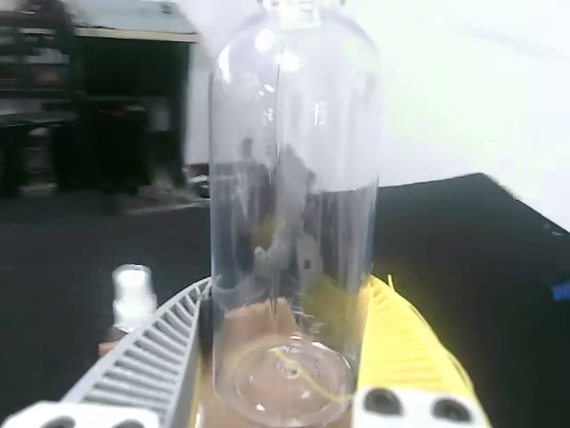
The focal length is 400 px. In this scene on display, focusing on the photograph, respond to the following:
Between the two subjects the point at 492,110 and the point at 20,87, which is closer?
the point at 492,110

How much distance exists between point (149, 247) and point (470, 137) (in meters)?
0.622

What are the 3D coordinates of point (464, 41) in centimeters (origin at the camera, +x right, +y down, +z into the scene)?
(34.9, -30.9, 74.9)

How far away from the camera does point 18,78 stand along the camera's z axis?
3.985 ft

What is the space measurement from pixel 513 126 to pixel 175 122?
1.284 meters

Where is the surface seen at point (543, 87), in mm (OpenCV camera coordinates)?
(425, -192, 642)

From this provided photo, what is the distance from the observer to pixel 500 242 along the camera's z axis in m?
0.597

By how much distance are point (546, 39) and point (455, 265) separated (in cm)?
38.9

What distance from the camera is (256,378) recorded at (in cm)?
11.1

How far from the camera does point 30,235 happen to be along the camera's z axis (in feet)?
1.581

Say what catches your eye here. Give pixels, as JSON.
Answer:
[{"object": "bottle", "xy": [289, 205]}]

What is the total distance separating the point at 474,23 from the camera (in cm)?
72.5

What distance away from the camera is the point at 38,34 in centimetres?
117.6

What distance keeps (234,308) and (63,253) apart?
16.67 inches

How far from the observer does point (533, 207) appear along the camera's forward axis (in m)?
0.690

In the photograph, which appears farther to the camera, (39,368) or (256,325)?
(39,368)

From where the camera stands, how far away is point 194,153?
5.824 feet

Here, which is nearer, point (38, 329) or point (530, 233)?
point (38, 329)
